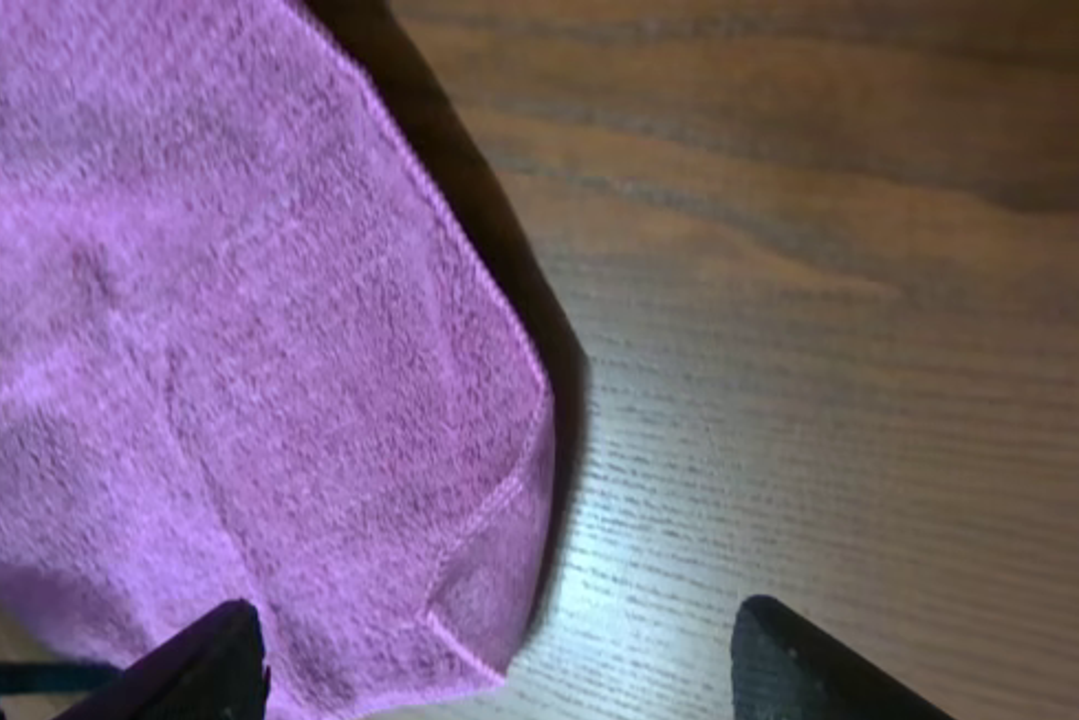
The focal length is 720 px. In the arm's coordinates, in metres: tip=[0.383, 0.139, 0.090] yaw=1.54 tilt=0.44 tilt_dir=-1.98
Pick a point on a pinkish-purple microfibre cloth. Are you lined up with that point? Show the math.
Pinkish-purple microfibre cloth: pixel (243, 384)
Spot straight below the gripper: (649, 432)
Error right in the image ~ -0.135 m
Error up in the image ~ -0.001 m
Image right, in the arm's axes = (cos(yaw), sin(yaw)) = (cos(1.54), sin(1.54)) = (0.031, 1.000)
Image up, in the arm's axes = (-sin(yaw), cos(yaw)) = (-1.000, 0.031)
Move = error right * image right + error up * image up = -0.135 * (0.031, 1.000) + (-0.001) * (-1.000, 0.031) = (-0.003, -0.135) m
Goal = tip + move = (0.383, 0.139) + (-0.003, -0.135) = (0.380, 0.004) m
Distance to move = sqrt((-0.003)**2 + (-0.135)**2) = 0.135 m
Lined up (within 0.02 m)? 0.135 >= 0.02, so no
